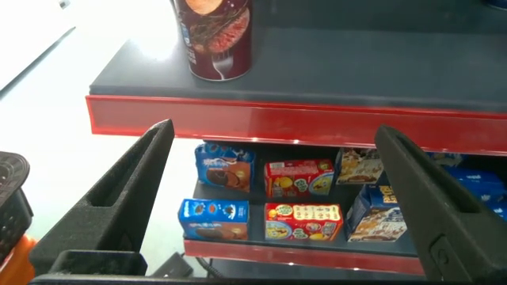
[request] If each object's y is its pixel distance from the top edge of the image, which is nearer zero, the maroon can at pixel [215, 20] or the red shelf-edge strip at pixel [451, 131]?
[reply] The maroon can
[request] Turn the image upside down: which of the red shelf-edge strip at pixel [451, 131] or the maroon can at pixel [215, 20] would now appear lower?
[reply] The maroon can
